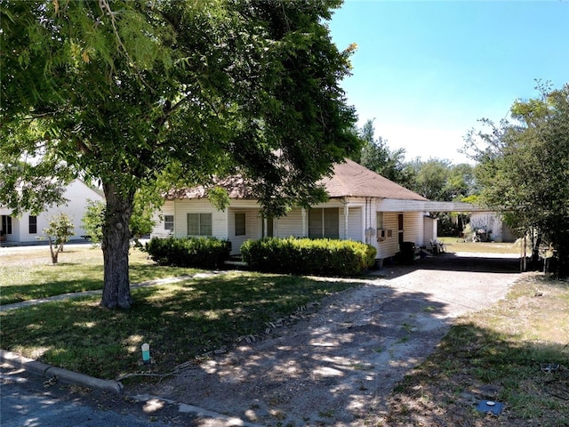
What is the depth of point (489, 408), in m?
4.25
